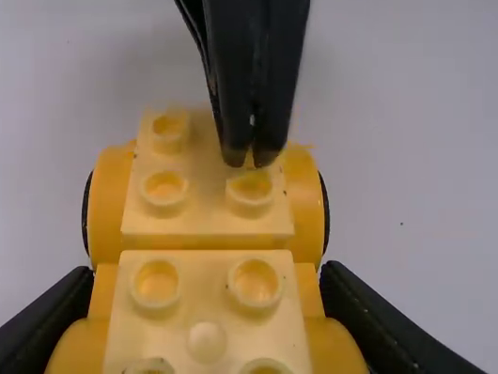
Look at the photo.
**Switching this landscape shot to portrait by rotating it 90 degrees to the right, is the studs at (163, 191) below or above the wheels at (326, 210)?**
above

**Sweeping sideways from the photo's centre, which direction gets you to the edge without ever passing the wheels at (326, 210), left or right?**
left

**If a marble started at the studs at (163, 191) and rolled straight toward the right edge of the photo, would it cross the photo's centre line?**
yes

